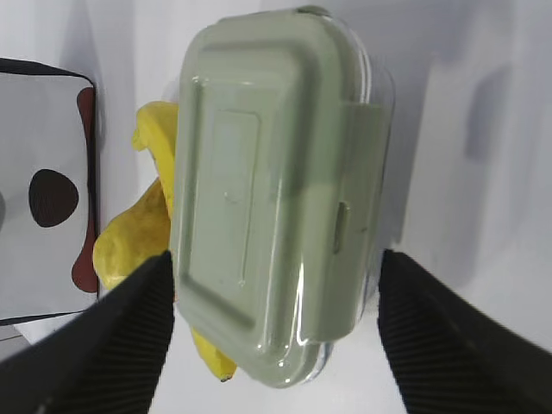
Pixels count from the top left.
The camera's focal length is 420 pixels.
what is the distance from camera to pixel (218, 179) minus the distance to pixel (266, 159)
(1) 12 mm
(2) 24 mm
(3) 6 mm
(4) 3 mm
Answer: (2) 24 mm
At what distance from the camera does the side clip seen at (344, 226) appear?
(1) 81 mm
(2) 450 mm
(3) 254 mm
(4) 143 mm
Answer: (4) 143 mm
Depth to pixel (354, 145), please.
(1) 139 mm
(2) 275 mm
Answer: (1) 139 mm
